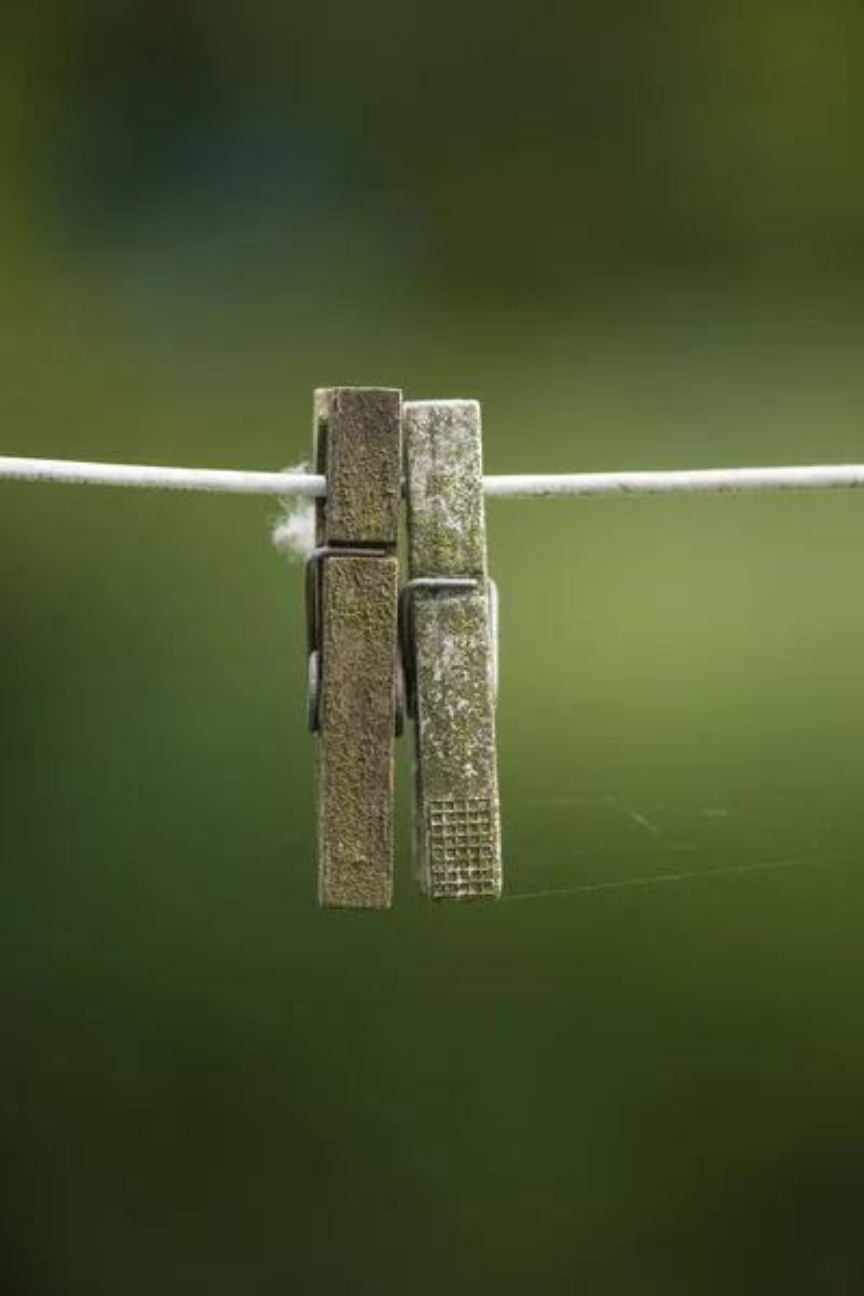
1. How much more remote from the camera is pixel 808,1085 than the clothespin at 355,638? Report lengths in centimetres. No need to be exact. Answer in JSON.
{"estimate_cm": 12}
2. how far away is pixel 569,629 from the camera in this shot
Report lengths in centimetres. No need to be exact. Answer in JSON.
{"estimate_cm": 39}
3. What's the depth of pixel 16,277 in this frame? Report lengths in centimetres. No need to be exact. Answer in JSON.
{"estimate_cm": 40}
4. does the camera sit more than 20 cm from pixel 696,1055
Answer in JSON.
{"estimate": true}
